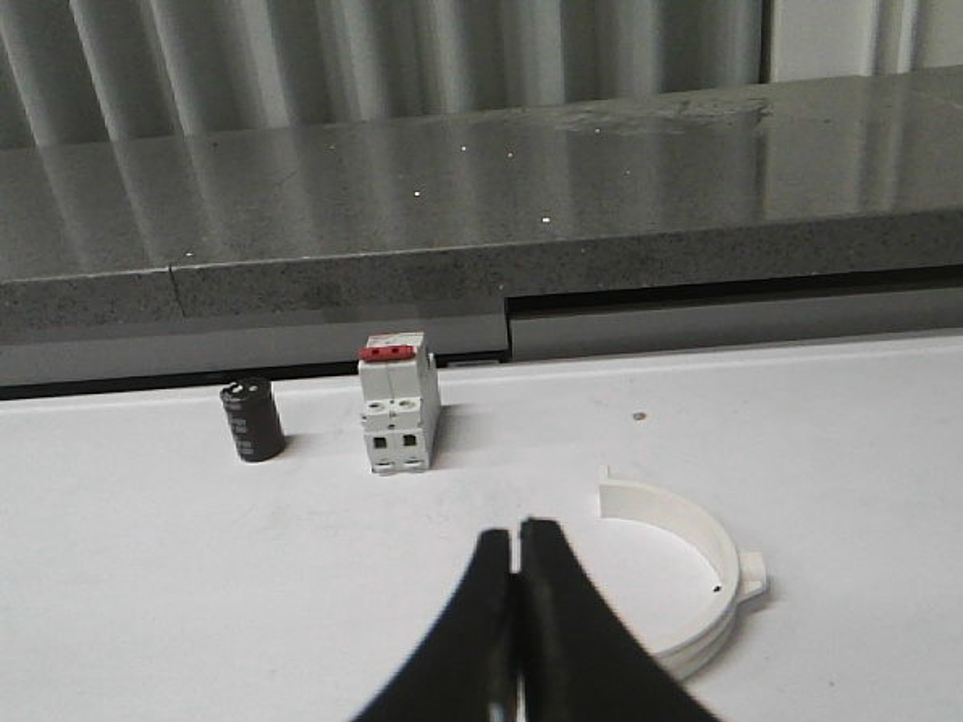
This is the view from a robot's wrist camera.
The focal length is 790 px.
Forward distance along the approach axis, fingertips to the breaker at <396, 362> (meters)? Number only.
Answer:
0.336
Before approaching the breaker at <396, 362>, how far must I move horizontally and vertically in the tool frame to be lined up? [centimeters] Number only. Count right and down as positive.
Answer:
-7.3, 8.8
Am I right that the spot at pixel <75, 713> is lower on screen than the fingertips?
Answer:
yes
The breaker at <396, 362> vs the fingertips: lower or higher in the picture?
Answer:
higher
